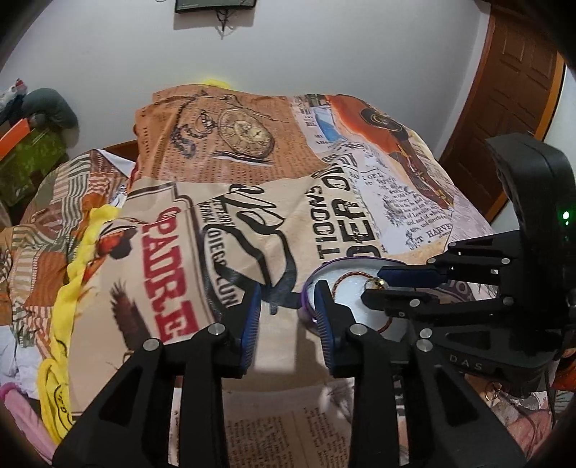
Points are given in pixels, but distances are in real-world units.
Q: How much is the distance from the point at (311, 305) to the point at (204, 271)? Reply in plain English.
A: I'd say 3.6 in.
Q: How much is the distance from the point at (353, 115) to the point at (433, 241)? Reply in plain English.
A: I'd say 19.9 in.
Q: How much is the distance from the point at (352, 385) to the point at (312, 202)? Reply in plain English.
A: I'd say 7.5 in.
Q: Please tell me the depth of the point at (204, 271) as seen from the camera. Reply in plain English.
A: Somewhere near 6.8 in.
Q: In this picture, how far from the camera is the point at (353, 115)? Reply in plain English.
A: About 22.8 in.
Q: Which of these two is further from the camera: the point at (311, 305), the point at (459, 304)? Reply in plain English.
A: I think the point at (311, 305).
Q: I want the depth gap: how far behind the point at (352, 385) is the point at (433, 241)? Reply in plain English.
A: Roughly 3.5 in farther from the camera.
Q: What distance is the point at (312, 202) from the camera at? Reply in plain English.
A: Estimated at 9.8 in.
